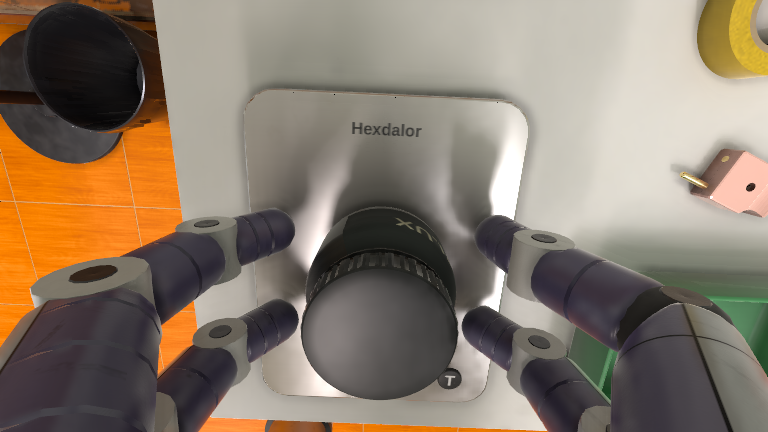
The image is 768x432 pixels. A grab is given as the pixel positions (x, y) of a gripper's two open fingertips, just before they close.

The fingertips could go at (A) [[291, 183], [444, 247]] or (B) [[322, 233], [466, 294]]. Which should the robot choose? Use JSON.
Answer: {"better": "B", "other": "slips"}

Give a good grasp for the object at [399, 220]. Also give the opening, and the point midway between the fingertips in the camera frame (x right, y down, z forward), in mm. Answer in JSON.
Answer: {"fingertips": [[294, 290], [467, 295]], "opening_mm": 90, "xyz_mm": [-2, 40, 172]}

